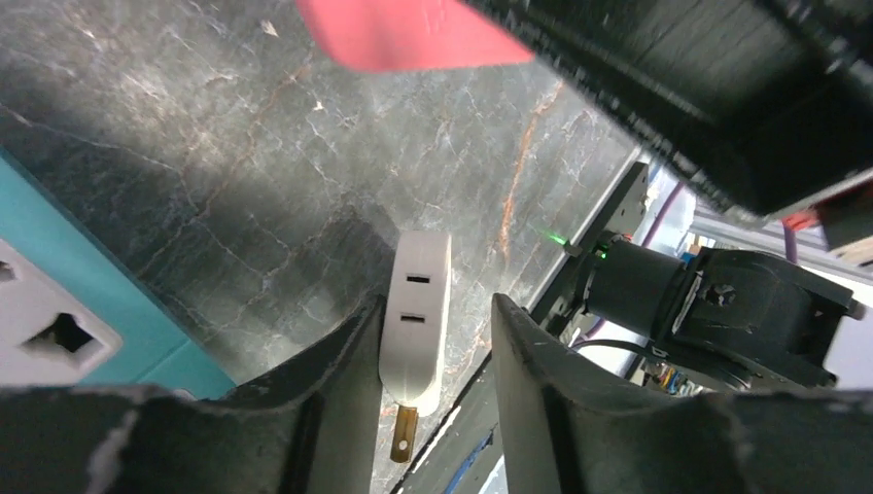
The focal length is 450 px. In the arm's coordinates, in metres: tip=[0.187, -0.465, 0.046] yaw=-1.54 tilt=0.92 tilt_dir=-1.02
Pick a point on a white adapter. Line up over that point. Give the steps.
White adapter: pixel (416, 311)
Going straight down, the gripper lands at: (368, 269)
Offset right in the image ~ -0.014 m, ignoring height (the point only appears right of the landing spot because of the viewpoint)
Offset up in the image ~ 0.006 m, ignoring height (the point only appears below the landing spot because of the viewpoint)
Image right, in the arm's axes = (cos(yaw), sin(yaw)) = (cos(-1.54), sin(-1.54)) = (0.031, -1.000)
Image up, in the arm's axes = (-sin(yaw), cos(yaw)) = (1.000, 0.031)
Move = offset right * image right + offset up * image up = -0.014 * (0.031, -1.000) + 0.006 * (1.000, 0.031) = (0.006, 0.014) m
Goal = tip + move = (0.187, -0.465) + (0.006, 0.014) = (0.193, -0.451) m
Distance to move = sqrt(0.006**2 + 0.014**2) = 0.015 m
Lined up to begin with (within 0.02 m)? 0.015 < 0.02, so yes
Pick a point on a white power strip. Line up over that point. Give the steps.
White power strip: pixel (59, 342)
Going straight down, the gripper lands at: (368, 269)
Offset right in the image ~ -0.090 m
Offset up in the image ~ 0.036 m, ignoring height (the point only appears below the landing spot because of the viewpoint)
Image right, in the arm's axes = (cos(yaw), sin(yaw)) = (cos(-1.54), sin(-1.54)) = (0.031, -1.000)
Image up, in the arm's axes = (-sin(yaw), cos(yaw)) = (1.000, 0.031)
Move = offset right * image right + offset up * image up = -0.090 * (0.031, -1.000) + 0.036 * (1.000, 0.031) = (0.033, 0.091) m
Goal = tip + move = (0.187, -0.465) + (0.033, 0.091) = (0.220, -0.374) m
Distance to move = sqrt(0.033**2 + 0.091**2) = 0.097 m
Lined up to begin with (within 0.02 m)? 0.097 >= 0.02, so no
